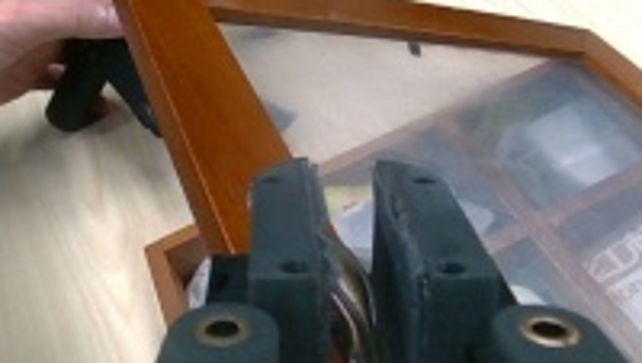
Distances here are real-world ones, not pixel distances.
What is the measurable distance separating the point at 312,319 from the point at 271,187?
0.098ft

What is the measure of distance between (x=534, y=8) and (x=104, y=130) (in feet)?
0.85

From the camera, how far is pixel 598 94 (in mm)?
288

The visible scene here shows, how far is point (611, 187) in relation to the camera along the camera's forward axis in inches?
9.88

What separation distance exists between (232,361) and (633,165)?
228 mm

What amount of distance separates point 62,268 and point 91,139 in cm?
9.1

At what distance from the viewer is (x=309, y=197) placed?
100 mm

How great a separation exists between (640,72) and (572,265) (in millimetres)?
103

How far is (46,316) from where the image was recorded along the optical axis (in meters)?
0.33

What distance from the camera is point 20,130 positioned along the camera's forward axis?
43.0 centimetres

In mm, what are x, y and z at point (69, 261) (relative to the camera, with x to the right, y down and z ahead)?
(-129, 41, 350)

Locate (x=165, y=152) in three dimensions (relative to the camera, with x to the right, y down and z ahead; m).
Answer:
(-0.088, -0.016, 0.389)

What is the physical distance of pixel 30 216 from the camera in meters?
0.38

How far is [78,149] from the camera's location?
405 millimetres

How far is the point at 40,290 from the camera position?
1.123ft

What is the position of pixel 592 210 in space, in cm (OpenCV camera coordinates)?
(9.2, 1.0, 24.4)

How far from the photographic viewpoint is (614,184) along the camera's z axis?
9.94 inches
